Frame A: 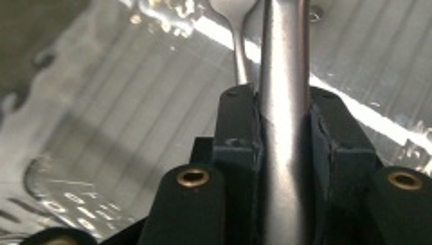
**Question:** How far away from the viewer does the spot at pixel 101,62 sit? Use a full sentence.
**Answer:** From where the picture was taken, the spot at pixel 101,62 is about 17.8 centimeters away.

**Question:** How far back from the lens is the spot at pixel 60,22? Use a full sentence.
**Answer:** The spot at pixel 60,22 lies at roughly 18.2 centimeters from the camera.

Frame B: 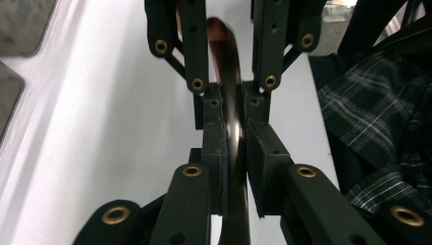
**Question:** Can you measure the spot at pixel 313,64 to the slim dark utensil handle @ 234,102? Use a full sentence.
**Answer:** The distance from the spot at pixel 313,64 to the slim dark utensil handle @ 234,102 is 28.0 centimeters.

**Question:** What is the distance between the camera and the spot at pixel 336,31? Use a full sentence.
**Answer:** The camera is separated from the spot at pixel 336,31 by 107.4 centimeters.

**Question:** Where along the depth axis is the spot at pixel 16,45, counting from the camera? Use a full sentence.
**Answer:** The spot at pixel 16,45 appears at a camera distance of 19.2 centimeters.

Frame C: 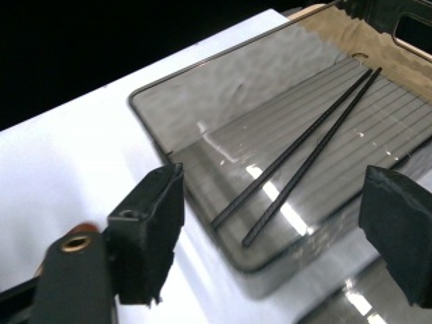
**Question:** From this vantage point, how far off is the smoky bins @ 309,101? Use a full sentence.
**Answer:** The photo places the smoky bins @ 309,101 at a depth of 28.7 centimeters.

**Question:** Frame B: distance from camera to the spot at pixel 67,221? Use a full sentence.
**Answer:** The camera is separated from the spot at pixel 67,221 by 15.4 centimeters.

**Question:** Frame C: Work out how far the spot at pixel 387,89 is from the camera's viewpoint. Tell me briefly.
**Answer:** The depth of the spot at pixel 387,89 is 27.9 centimeters.

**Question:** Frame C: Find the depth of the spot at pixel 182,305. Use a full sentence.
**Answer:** Measured from the camera, the spot at pixel 182,305 is 20.2 centimeters away.

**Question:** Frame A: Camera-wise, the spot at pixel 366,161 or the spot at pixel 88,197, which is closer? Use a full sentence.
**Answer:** Of the two, the spot at pixel 366,161 and the spot at pixel 88,197, the one nearest the camera is the spot at pixel 366,161.

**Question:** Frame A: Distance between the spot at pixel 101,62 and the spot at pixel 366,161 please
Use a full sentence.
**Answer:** The spot at pixel 101,62 and the spot at pixel 366,161 sit about 13.7 centimeters from each other.

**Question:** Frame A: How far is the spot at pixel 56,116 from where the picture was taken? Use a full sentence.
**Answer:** From the lens, the spot at pixel 56,116 is about 17.7 centimeters away.

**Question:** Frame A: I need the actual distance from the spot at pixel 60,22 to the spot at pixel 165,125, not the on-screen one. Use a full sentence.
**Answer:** distance from the spot at pixel 60,22 to the spot at pixel 165,125 is roughly 7.1 centimeters

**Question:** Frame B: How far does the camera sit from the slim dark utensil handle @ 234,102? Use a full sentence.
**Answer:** The camera is separated from the slim dark utensil handle @ 234,102 by 10.2 centimeters.

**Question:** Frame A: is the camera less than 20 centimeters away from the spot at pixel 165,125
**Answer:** yes

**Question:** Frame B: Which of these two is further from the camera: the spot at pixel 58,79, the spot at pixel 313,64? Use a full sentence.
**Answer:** Between the spot at pixel 58,79 and the spot at pixel 313,64, the object deeper in the scene is the spot at pixel 313,64.

